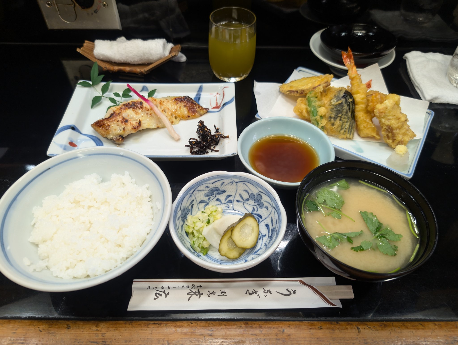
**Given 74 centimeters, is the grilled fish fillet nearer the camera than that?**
yes

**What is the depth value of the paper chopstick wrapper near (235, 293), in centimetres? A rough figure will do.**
28 centimeters

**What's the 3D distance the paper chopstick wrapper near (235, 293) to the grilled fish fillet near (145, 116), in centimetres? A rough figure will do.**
24 centimeters

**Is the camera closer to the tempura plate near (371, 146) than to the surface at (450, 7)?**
yes

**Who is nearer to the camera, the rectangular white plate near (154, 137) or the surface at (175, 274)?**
the surface at (175, 274)

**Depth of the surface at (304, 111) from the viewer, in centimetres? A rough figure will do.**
41 centimeters

